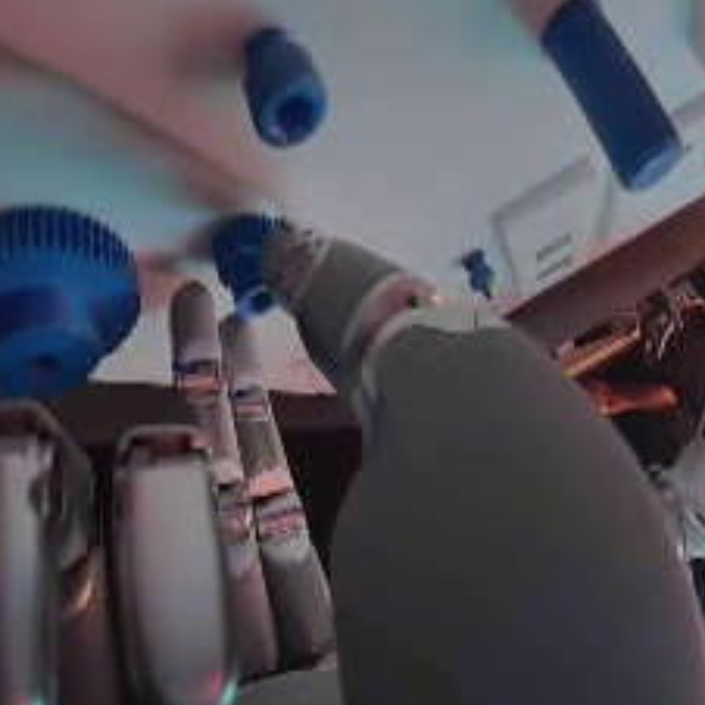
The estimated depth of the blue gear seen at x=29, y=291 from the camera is 4 in.
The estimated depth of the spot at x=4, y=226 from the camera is 3 in.
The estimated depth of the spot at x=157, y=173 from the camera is 4 in.
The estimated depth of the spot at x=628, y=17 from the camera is 4 in.
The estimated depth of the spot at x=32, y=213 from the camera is 3 in.
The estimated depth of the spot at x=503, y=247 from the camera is 8 in.
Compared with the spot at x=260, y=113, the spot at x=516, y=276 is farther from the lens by 7 in.
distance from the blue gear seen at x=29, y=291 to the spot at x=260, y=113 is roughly 3 in
